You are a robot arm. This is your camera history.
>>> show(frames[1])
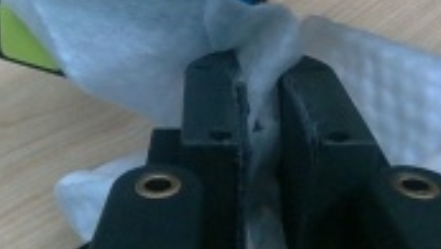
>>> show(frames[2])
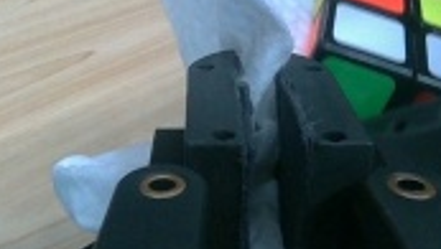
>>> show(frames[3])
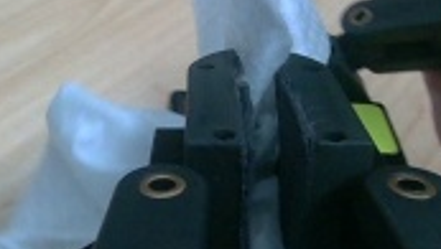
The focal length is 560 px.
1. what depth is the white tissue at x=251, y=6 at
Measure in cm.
9.9 centimetres
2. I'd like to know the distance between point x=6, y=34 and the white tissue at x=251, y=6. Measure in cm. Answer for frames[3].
18.6 centimetres
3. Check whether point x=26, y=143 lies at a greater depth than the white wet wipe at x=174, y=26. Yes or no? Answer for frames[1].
yes
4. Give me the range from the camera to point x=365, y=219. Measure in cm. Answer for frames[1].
7.2 centimetres
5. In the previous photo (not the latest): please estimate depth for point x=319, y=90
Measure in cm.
8.9 centimetres
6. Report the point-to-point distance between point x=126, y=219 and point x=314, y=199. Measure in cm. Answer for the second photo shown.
2.7 centimetres
